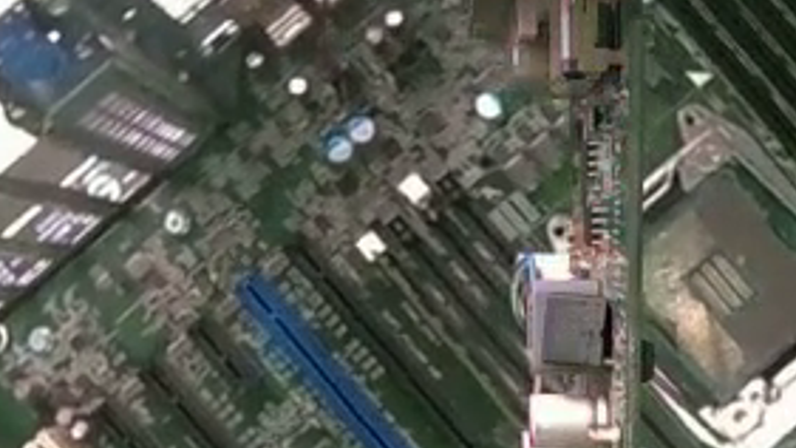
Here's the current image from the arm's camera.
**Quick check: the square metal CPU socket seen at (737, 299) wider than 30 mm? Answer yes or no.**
yes

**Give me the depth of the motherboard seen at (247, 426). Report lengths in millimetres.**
361 mm

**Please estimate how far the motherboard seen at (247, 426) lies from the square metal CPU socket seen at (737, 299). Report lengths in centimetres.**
16.3 cm

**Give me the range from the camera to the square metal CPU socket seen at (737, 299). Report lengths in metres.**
0.360 m

